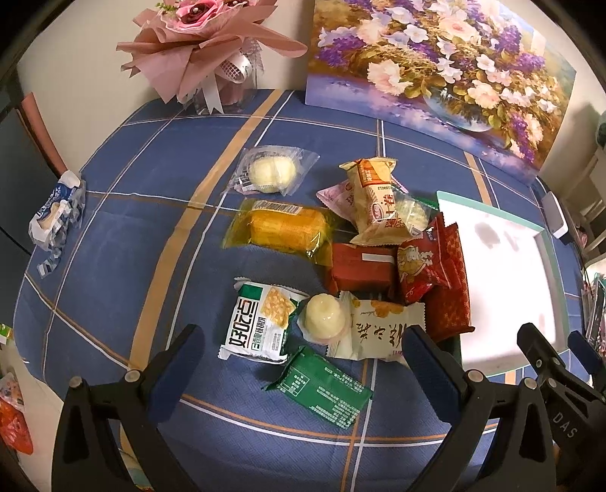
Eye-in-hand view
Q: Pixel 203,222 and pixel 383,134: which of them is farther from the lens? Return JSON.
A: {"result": "pixel 383,134"}
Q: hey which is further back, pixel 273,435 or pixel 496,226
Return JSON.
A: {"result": "pixel 496,226"}
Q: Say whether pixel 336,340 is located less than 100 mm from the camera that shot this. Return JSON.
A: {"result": false}
